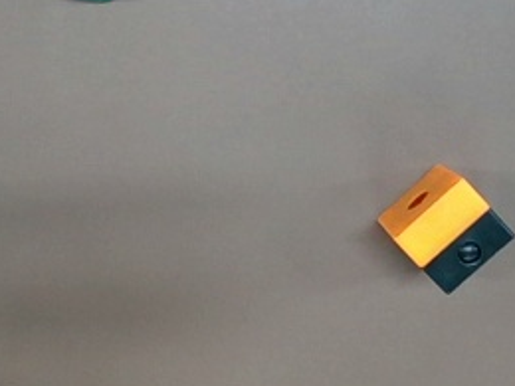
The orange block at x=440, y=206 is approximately seven centimetres in width.
